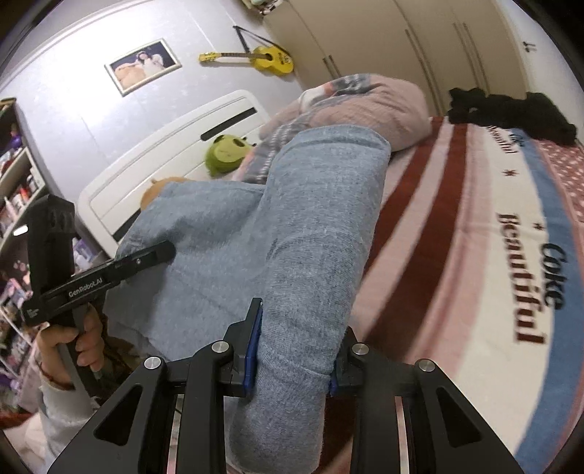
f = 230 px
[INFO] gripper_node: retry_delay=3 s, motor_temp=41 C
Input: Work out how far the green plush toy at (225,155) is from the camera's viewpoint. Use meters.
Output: 1.149
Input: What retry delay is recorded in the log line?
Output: 3 s
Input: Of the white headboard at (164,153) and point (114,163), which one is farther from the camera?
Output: white headboard at (164,153)
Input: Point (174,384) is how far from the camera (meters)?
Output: 0.063
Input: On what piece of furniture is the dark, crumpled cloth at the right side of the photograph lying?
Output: On the bed
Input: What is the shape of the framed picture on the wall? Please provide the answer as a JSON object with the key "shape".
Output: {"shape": "rectangular"}
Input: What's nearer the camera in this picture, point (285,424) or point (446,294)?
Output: point (285,424)
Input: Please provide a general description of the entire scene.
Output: The photograph shows a bedroom in which a black gripper is holding a piece of grey fabric above a bed with striped bedding. A white headboard stands against a pale wall decorated with a framed picture and a yellow guitar-shaped item. A cluttered shelf is visible at the left, and tall beige doors stand in the background.
